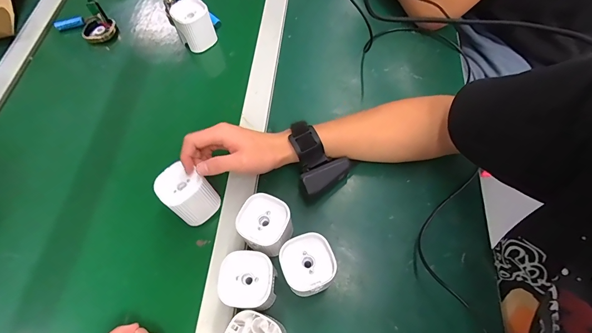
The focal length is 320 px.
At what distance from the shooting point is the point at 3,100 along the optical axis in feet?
1.816

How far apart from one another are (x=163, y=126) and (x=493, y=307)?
50.7cm

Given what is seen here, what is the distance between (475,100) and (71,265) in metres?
0.509

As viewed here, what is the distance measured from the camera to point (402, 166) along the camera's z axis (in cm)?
43.1

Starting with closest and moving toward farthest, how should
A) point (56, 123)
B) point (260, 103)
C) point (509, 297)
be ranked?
point (509, 297) < point (260, 103) < point (56, 123)

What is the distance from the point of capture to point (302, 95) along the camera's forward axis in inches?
20.25

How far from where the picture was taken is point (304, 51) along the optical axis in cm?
55.2

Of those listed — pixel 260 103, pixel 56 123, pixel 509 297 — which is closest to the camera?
pixel 509 297

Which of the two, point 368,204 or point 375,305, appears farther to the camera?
point 368,204

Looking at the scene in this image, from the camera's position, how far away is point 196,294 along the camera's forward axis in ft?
1.295

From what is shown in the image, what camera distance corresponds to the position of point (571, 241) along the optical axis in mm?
265

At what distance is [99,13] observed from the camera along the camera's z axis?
58.9 cm

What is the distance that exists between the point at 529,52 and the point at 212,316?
0.770 m

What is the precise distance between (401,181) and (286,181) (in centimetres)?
15.4

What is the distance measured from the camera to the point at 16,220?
1.720ft

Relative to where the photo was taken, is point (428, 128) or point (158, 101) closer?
point (428, 128)

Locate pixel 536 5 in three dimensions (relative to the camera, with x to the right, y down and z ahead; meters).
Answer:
(0.455, -0.303, 0.610)

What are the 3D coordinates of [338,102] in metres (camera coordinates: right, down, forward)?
(0.067, -0.101, 0.506)

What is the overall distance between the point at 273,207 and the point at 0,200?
47.3 cm

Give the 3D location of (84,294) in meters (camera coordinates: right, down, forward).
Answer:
(-0.256, 0.155, 0.392)

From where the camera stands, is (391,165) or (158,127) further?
(158,127)

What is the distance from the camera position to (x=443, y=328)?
352mm

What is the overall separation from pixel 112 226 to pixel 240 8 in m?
0.450
